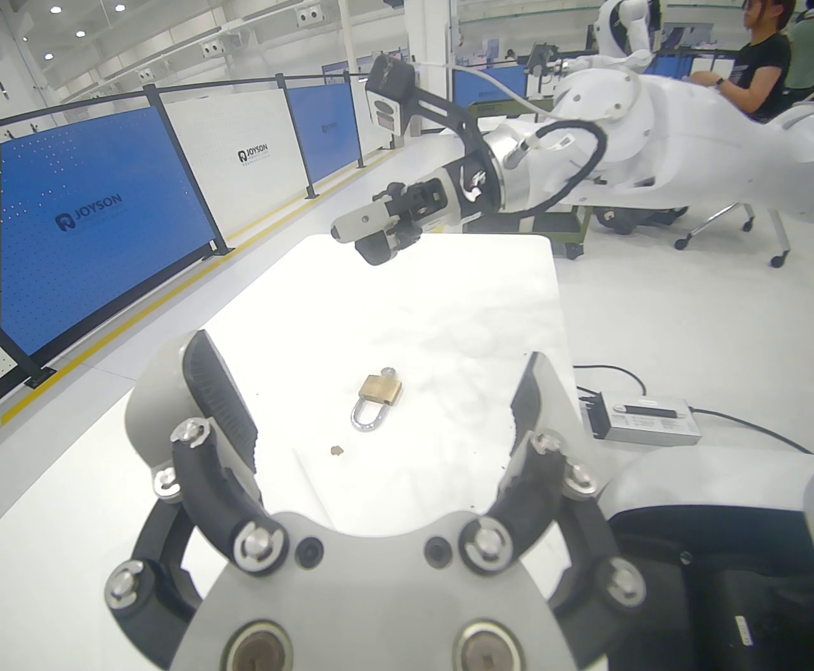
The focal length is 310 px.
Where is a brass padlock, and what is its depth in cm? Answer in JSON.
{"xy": [383, 390], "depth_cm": 36.9}
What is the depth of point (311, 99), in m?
3.12
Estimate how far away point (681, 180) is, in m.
0.22
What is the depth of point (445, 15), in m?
3.62
